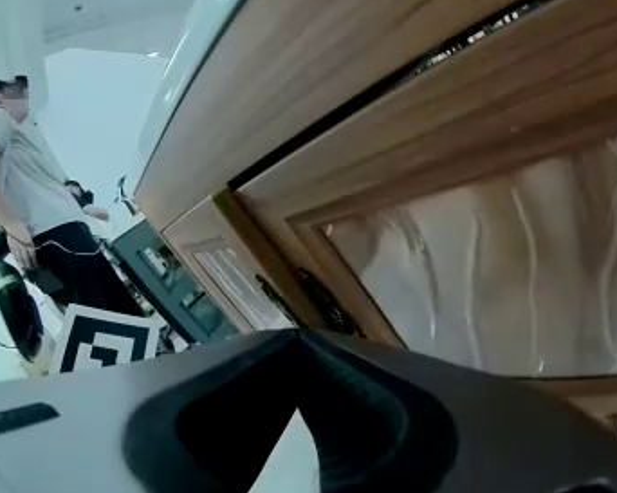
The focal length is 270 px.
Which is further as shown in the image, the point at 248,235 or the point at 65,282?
the point at 65,282

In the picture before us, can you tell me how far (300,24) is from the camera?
3.69 inches

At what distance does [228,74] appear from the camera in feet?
0.439

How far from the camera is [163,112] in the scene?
0.645 feet

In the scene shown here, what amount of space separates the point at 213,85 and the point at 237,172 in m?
0.064

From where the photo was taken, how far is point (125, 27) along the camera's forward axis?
4388 mm

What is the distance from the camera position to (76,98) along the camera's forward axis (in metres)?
2.607

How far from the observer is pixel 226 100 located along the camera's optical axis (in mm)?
149

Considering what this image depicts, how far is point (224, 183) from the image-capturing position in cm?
21.0

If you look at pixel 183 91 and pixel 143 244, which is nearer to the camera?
pixel 183 91

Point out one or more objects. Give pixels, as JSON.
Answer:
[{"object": "person", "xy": [22, 192]}]

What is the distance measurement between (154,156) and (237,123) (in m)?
0.157

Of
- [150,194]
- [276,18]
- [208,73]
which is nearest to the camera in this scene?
[276,18]

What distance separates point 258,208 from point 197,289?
100.8cm

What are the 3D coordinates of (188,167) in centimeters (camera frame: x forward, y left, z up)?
(22.8, 10.9, 7.0)

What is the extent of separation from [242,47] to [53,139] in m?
3.994

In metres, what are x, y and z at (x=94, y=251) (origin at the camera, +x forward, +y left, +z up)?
(0.974, 0.886, -0.049)

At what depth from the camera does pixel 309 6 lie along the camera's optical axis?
0.282 ft
